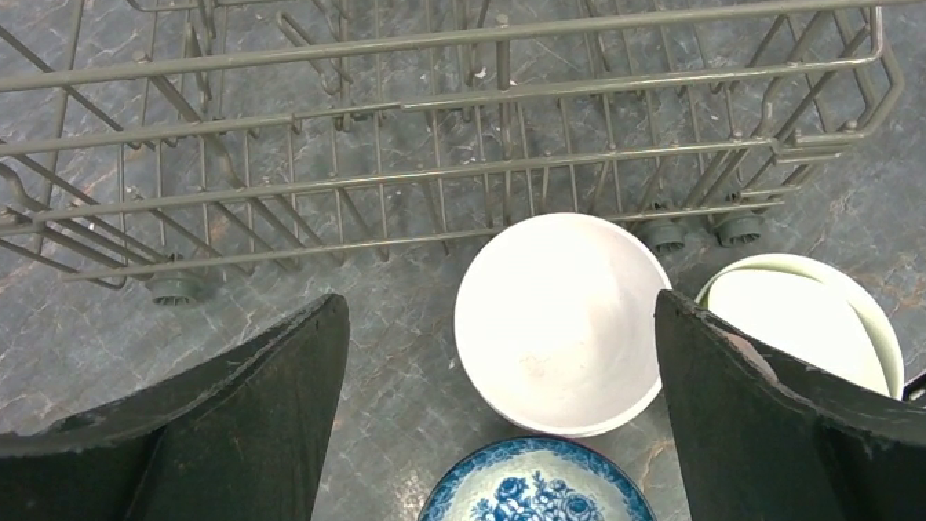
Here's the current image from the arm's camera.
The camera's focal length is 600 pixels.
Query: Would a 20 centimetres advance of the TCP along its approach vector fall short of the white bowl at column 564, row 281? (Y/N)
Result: N.
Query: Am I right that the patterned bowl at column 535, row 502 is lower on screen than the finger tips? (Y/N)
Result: Y.
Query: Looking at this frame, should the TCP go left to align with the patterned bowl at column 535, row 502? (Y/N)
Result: N.
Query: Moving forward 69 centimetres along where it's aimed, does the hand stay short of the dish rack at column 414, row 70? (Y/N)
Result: N.
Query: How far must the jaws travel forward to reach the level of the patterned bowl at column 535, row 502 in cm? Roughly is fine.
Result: 1 centimetre forward.
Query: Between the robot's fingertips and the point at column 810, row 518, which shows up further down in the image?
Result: In the image, the point at column 810, row 518 appears further down.
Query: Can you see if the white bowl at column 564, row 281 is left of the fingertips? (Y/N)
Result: N.
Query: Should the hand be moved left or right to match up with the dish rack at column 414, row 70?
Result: Going by the photo, left.
